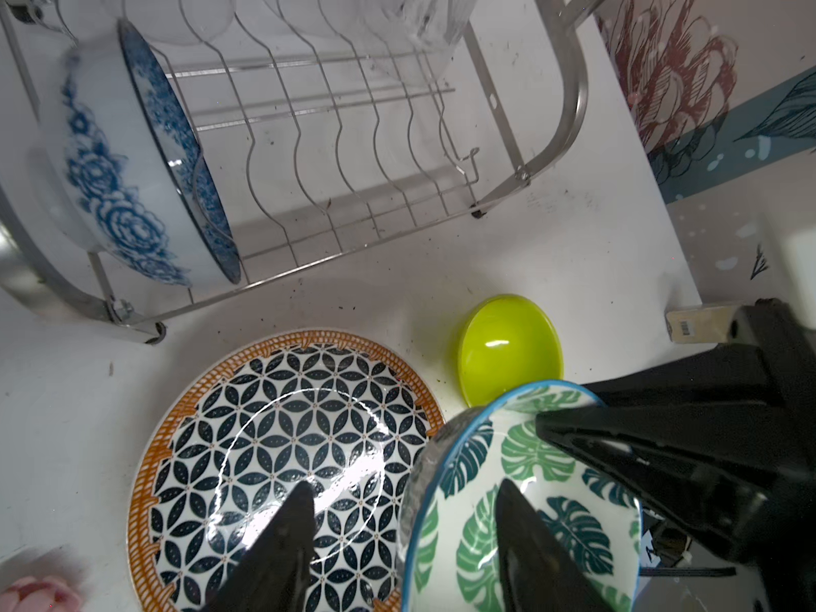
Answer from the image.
Benchmarked against the black-white geometric plate located at (314, 409), is the small blue-floral ceramic bowl located at (124, 149) farther or closer from the viewer's standpoint?
closer
If the small blue-floral ceramic bowl located at (124, 149) is your reference, is the black-white geometric plate located at (314, 409) up or down in this image?
down
From the camera's view, does the lime bowl located at (508, 353) sit to the right or to the left of the small blue-floral ceramic bowl located at (124, 149)?
right
which direction does the lime bowl located at (508, 353) need to be dragged to reach the black-white geometric plate located at (314, 409), right or left?
left
relative to the lime bowl located at (508, 353), is the small blue-floral ceramic bowl located at (124, 149) down or up in the photo
up
Moving the gripper 5 inches ahead, are its fingertips left short of the lime bowl located at (508, 353)?
Yes.
